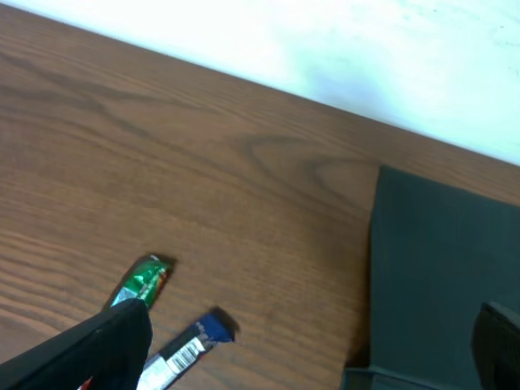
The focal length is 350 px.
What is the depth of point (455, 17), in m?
0.369
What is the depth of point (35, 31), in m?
0.449
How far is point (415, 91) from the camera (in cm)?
45.1
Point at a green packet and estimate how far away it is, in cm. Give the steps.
Pixel: (146, 276)
Opposite edges: (124, 274), (157, 296)
Apparent size = √((157 - 124)² + (296 - 274)²) = 40 px
Physical size ≈ 3.6 cm
Depth = focal length × physical size / apparent size = 350 × 3.6 / 40 = 31.5 cm
